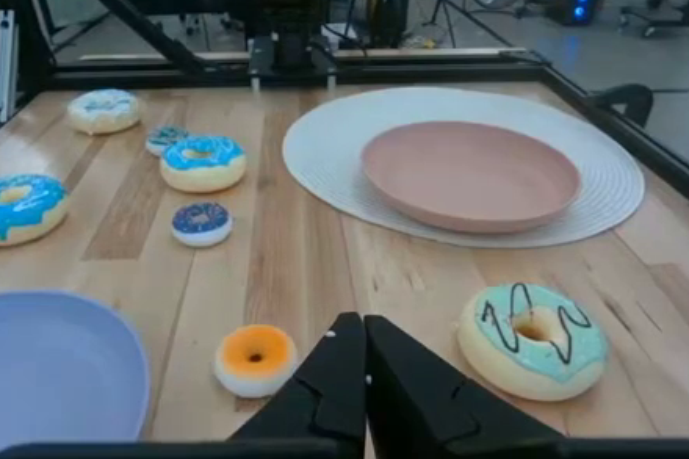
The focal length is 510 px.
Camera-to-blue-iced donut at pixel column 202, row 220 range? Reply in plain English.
It's 41.5cm away.
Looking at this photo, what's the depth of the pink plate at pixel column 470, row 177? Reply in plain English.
It's roughly 48.2cm from the lens.
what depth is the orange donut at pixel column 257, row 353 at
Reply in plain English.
It's about 30.2cm away.
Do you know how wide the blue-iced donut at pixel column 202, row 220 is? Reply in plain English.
4.8cm
